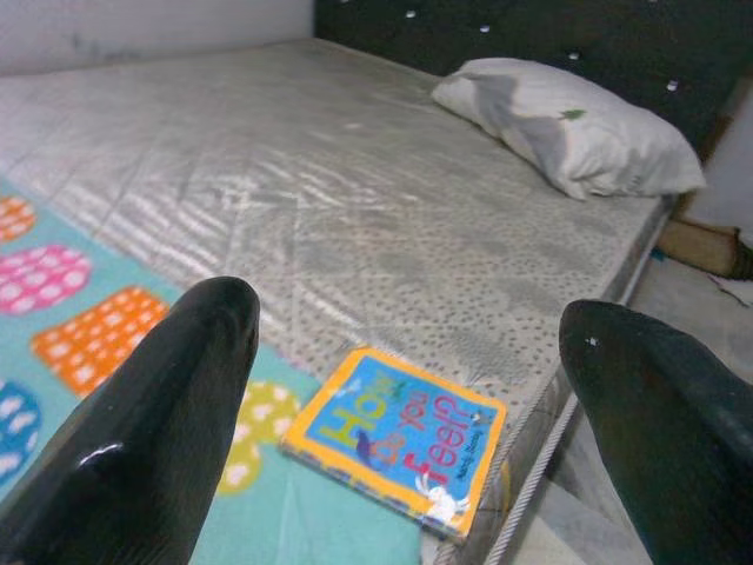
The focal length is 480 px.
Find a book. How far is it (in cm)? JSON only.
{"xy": [398, 432], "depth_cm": 44.7}
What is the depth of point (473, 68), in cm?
118.9
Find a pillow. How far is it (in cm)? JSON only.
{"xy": [594, 144], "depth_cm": 90.3}
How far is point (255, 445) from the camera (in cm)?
42.2
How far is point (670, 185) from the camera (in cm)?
97.9
